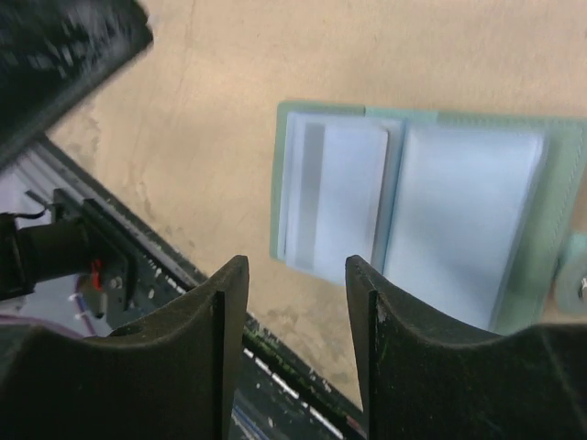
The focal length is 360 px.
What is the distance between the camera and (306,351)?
0.825ft

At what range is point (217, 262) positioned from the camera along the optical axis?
0.297m

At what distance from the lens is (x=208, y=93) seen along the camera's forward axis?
27.0 cm

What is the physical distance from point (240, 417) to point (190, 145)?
233mm

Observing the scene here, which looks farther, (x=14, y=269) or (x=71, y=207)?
(x=71, y=207)

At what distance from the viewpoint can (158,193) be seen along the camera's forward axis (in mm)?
336

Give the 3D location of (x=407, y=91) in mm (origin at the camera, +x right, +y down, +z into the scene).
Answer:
(54, -67, 179)

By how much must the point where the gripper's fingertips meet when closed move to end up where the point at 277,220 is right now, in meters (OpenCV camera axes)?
(-0.014, -0.019, 0.098)

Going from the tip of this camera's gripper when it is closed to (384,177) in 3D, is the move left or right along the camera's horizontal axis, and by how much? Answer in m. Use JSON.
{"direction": "right", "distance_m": 0.044}

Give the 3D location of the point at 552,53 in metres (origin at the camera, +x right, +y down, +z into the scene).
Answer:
(0.101, -0.068, 0.142)

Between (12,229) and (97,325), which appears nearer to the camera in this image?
(12,229)

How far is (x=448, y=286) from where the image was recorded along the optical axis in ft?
0.561

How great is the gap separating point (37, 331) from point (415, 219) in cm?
16.4

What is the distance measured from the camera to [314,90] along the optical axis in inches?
8.37

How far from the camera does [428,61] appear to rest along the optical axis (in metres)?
0.171

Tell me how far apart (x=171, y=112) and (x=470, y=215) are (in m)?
0.250

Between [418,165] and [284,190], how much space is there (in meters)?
0.087

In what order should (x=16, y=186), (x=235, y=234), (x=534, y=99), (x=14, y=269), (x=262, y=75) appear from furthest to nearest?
(x=16, y=186) > (x=14, y=269) > (x=235, y=234) > (x=262, y=75) > (x=534, y=99)

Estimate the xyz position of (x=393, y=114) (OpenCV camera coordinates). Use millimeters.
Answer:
(49, -57, 185)

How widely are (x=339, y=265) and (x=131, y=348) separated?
166 mm

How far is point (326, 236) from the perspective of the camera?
20.9 centimetres

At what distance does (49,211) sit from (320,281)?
17.62 inches

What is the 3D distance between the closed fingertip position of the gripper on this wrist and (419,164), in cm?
7.6

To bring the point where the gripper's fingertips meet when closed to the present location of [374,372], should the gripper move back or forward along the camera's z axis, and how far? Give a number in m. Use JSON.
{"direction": "back", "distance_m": 0.054}

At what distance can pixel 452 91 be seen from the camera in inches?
6.55

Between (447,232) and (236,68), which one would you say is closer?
(447,232)

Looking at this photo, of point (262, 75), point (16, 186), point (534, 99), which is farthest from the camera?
point (16, 186)
